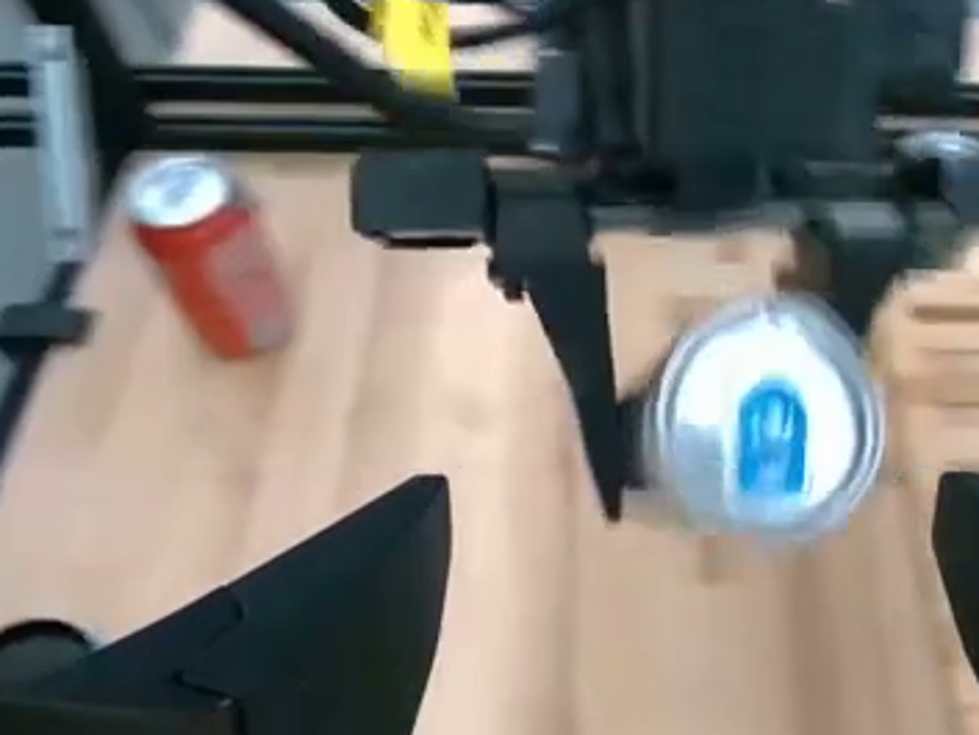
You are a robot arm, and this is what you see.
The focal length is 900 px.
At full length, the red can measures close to thirteen centimetres.
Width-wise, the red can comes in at six centimetres.
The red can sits forty-eight centimetres from the camera.
